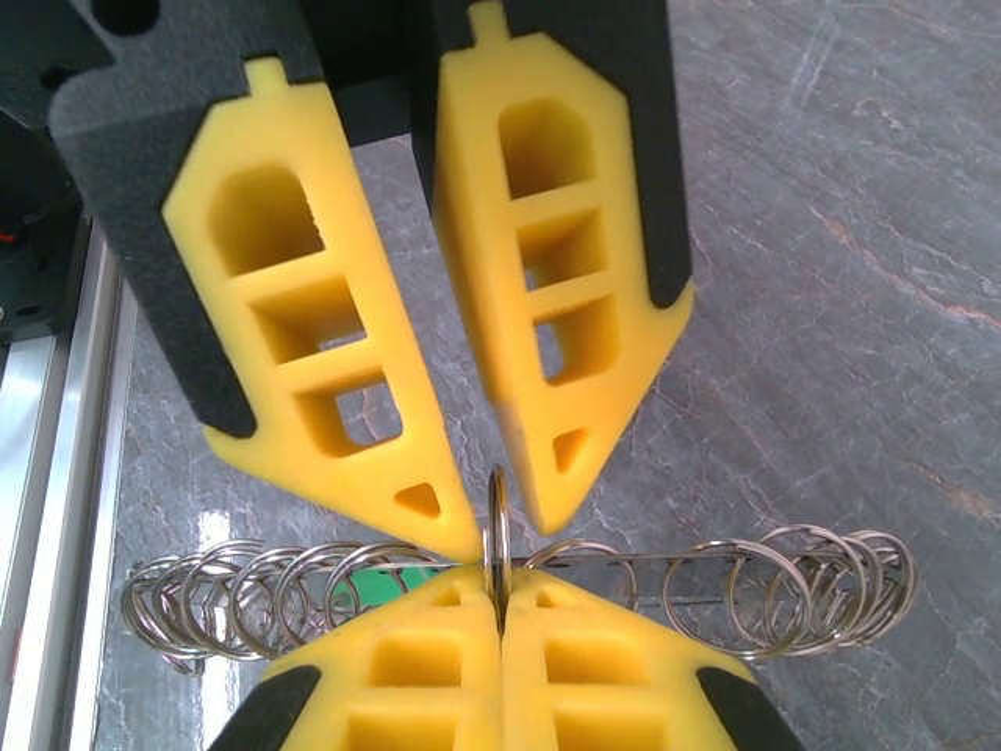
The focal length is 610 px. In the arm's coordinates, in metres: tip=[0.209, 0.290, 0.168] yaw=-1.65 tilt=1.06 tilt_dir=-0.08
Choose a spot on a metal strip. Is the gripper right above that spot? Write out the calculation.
Metal strip: pixel (43, 671)
Where the gripper would land: (504, 712)
Offset right in the image ≈ -0.174 m
Offset up in the image ≈ 0.012 m
Image right, in the arm's axes = (cos(yaw), sin(yaw)) = (cos(-1.65), sin(-1.65)) = (-0.079, -0.997)
Image up, in the arm's axes = (-sin(yaw), cos(yaw)) = (0.997, -0.079)
Move = offset right × image right + offset up × image up = -0.174 × (-0.079, -0.997) + 0.012 × (0.997, -0.079) = (0.026, 0.173) m
Target = tip + move = (0.209, 0.290) + (0.026, 0.173) = (0.235, 0.463) m
Distance to move = √(0.026² + 0.173²) = 0.175 m
Lined up (within 0.02 m)? 0.175 ≥ 0.02, so no
